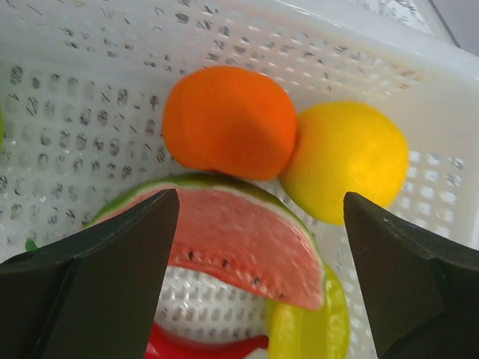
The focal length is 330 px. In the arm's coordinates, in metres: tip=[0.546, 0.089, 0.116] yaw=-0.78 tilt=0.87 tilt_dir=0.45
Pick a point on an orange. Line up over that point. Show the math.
Orange: pixel (231, 119)
Where the gripper would land: (236, 187)
Error right in the picture ≈ -0.008 m
Error up in the picture ≈ 0.037 m
Picture right, in the arm's axes = (cos(yaw), sin(yaw)) = (cos(-0.78), sin(-0.78)) = (0.711, -0.703)
Picture up, in the arm's axes = (-sin(yaw), cos(yaw)) = (0.703, 0.711)
Move = error right · picture right + error up · picture up = -0.008 · (0.711, -0.703) + 0.037 · (0.703, 0.711) = (0.020, 0.032) m
Target = tip + move = (0.546, 0.089) + (0.020, 0.032) = (0.566, 0.121) m
Length of the move = √(0.020² + 0.032²) = 0.038 m
Already lined up (within 0.02 m)? 0.038 ≥ 0.02, so no
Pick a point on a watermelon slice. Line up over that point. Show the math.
Watermelon slice: pixel (238, 236)
Where the gripper would land: (236, 187)
Error right in the picture ≈ 0.002 m
Error up in the picture ≈ -0.029 m
Picture right, in the arm's axes = (cos(yaw), sin(yaw)) = (cos(-0.78), sin(-0.78)) = (0.711, -0.703)
Picture up, in the arm's axes = (-sin(yaw), cos(yaw)) = (0.703, 0.711)
Move = error right · picture right + error up · picture up = 0.002 · (0.711, -0.703) + (-0.029) · (0.703, 0.711) = (-0.019, -0.022) m
Target = tip + move = (0.546, 0.089) + (-0.019, -0.022) = (0.527, 0.067) m
Length of the move = √((-0.019)² + (-0.022)²) = 0.029 m
Already lined up (within 0.02 m)? 0.029 ≥ 0.02, so no
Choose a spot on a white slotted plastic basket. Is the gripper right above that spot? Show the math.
White slotted plastic basket: pixel (102, 30)
Where the gripper would land: (236, 187)
Error right in the picture ≈ -0.067 m
Error up in the picture ≈ 0.082 m
Picture right, in the arm's axes = (cos(yaw), sin(yaw)) = (cos(-0.78), sin(-0.78)) = (0.711, -0.703)
Picture up, in the arm's axes = (-sin(yaw), cos(yaw)) = (0.703, 0.711)
Move = error right · picture right + error up · picture up = -0.067 · (0.711, -0.703) + 0.082 · (0.703, 0.711) = (0.010, 0.105) m
Target = tip + move = (0.546, 0.089) + (0.010, 0.105) = (0.556, 0.194) m
Length of the move = √(0.010² + 0.105²) = 0.105 m
Lined up (within 0.02 m)? 0.105 ≥ 0.02, so no
